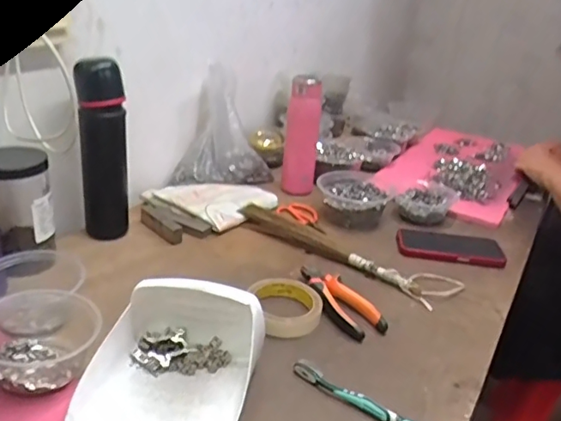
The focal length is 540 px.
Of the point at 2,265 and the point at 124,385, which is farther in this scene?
the point at 2,265

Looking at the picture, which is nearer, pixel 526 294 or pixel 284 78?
pixel 526 294

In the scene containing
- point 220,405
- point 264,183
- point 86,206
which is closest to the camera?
point 220,405

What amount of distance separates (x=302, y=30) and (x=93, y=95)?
0.784 m

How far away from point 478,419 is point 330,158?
797mm

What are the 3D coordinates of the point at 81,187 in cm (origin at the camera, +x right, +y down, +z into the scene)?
(-30.0, -3.4, 80.6)

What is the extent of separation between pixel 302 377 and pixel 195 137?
57.9 centimetres

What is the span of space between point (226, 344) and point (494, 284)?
42.2 centimetres

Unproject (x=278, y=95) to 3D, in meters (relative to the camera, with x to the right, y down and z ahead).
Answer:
(-0.005, -0.270, 1.268)

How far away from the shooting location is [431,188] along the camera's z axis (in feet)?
3.478

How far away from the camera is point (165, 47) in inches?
36.87

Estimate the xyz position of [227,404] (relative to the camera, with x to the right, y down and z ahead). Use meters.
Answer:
(-0.051, 0.186, 0.515)

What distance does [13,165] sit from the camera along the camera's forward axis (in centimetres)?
68.9

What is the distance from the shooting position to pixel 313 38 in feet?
4.675

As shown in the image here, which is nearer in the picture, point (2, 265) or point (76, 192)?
point (2, 265)

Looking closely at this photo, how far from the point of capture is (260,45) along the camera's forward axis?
1.246m

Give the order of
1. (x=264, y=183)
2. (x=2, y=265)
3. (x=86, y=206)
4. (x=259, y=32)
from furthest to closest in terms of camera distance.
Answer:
(x=259, y=32), (x=264, y=183), (x=86, y=206), (x=2, y=265)

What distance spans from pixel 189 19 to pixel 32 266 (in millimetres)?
516

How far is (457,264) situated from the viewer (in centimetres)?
85.1

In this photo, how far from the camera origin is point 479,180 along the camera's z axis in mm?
1197

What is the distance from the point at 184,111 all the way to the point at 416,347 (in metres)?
0.608

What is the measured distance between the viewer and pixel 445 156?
51.06 inches

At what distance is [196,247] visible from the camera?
0.814m
